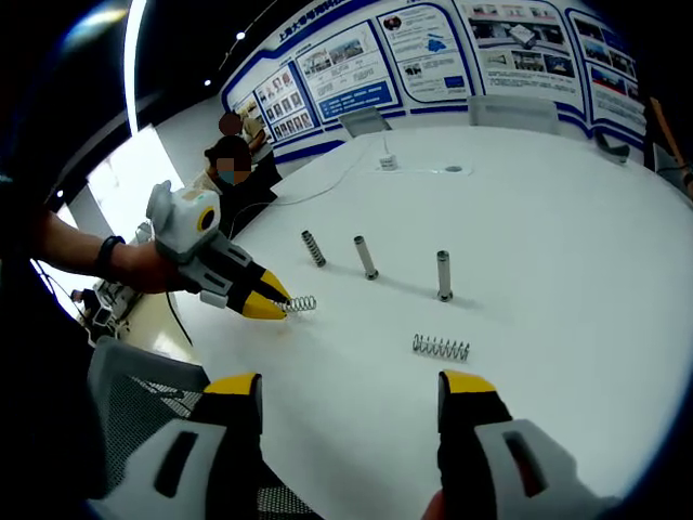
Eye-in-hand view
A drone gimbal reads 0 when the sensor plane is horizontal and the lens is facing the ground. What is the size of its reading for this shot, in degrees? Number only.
54
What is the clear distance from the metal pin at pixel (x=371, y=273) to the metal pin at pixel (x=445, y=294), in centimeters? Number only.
8.1
